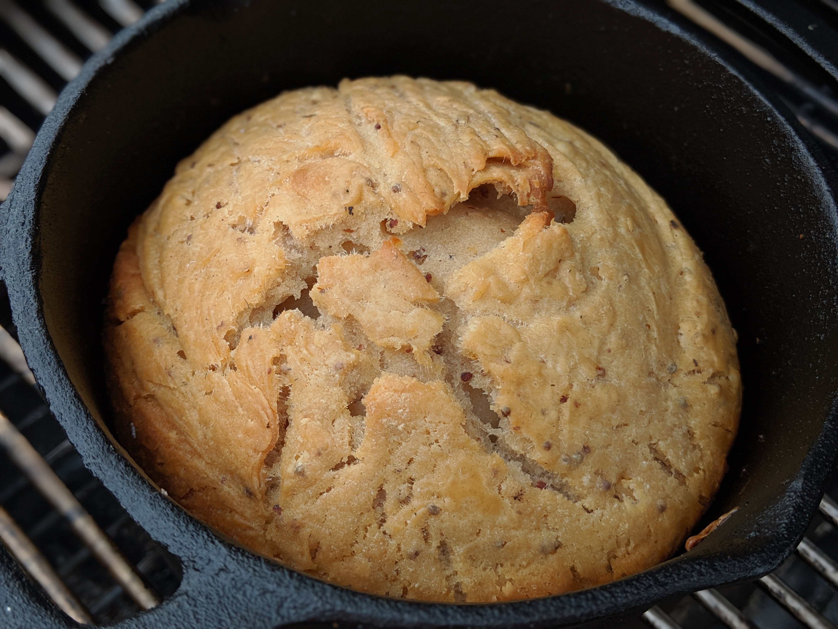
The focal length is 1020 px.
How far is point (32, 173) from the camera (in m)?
0.314
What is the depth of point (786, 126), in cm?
34.1
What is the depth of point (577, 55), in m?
0.396
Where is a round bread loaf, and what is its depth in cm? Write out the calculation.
Pixel: (421, 348)
Edge pixels: (114, 268), (732, 429)
Size in the image = √((732 − 114)² + (429 − 268)²) = 639 px
Real size ≈ 19.5 cm
Depth = focal length × real size ÷ size in the image = 1020 × 19.5 ÷ 639 = 31.1 cm
